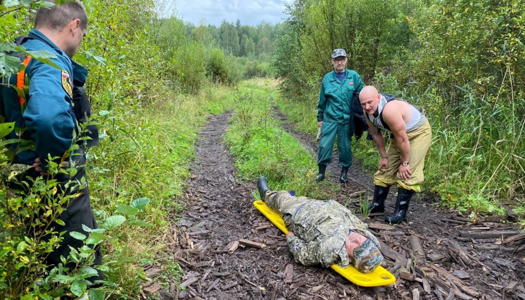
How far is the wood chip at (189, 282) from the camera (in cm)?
293.5
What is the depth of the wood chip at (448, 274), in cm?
309.8
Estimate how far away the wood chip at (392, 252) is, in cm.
336.5
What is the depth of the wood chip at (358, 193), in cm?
496.9
